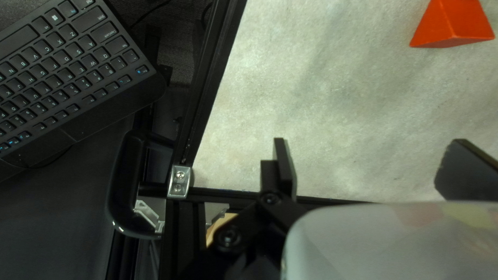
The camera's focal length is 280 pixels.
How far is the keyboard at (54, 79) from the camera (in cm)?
38.0
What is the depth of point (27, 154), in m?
0.432
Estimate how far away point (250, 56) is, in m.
0.219
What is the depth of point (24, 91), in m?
0.363
